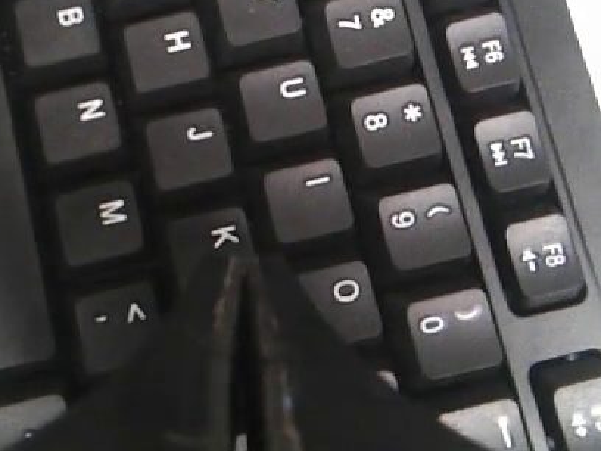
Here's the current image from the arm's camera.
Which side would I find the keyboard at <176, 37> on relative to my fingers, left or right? left
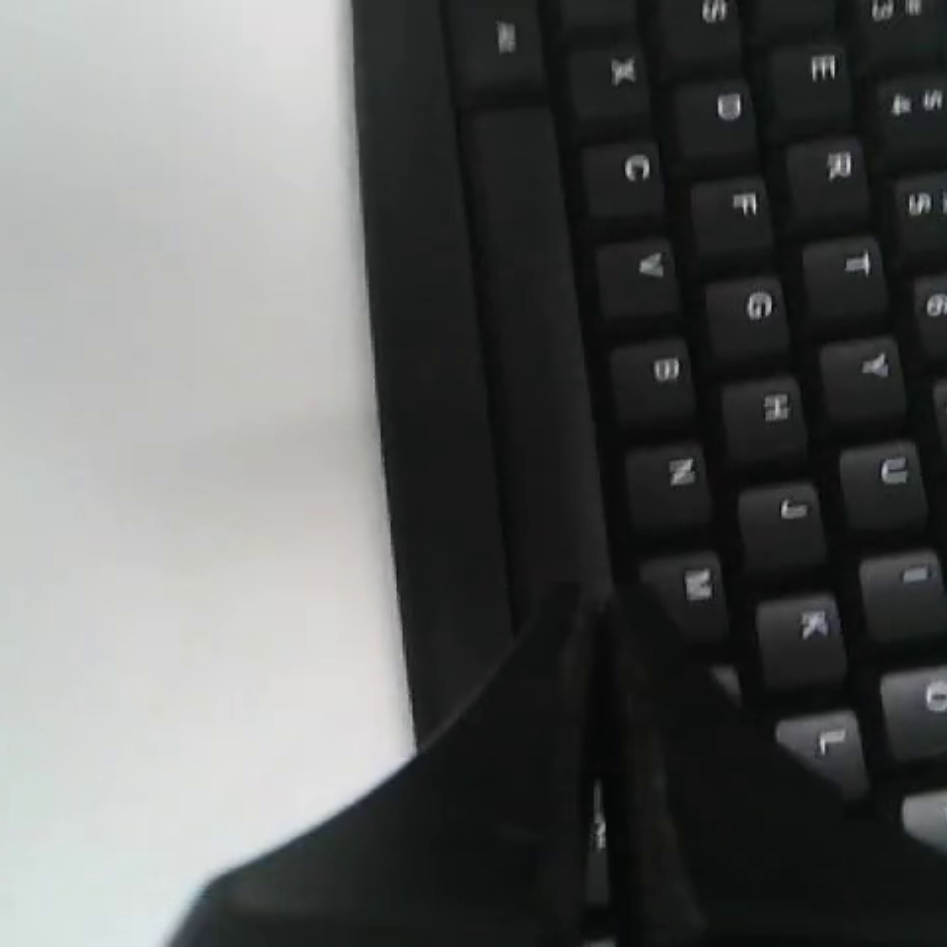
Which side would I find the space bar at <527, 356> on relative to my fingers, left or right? left
